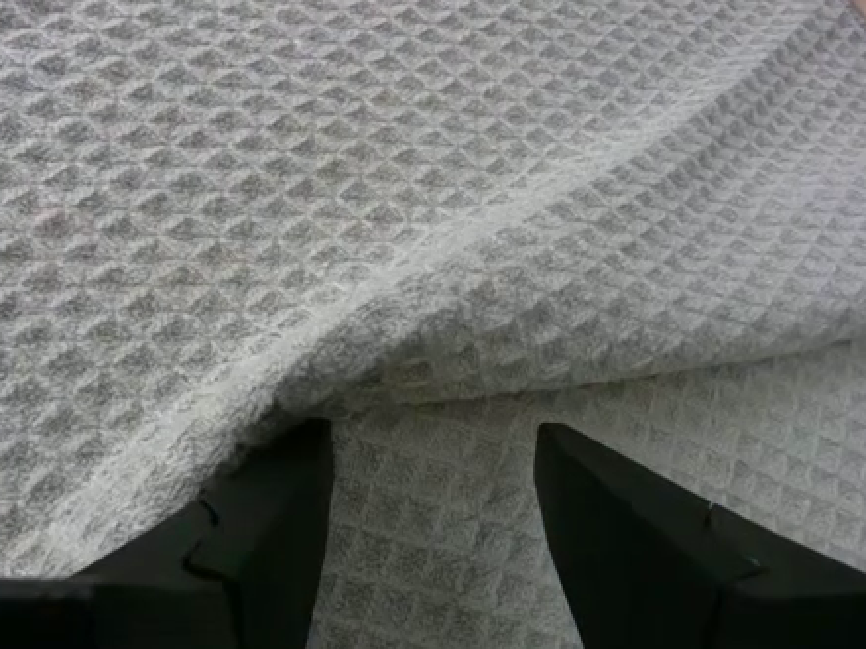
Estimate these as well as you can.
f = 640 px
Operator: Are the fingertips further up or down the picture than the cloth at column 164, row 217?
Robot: down
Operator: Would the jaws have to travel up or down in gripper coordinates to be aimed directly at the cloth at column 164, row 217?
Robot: up
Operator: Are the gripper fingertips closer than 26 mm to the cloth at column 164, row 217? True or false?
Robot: false
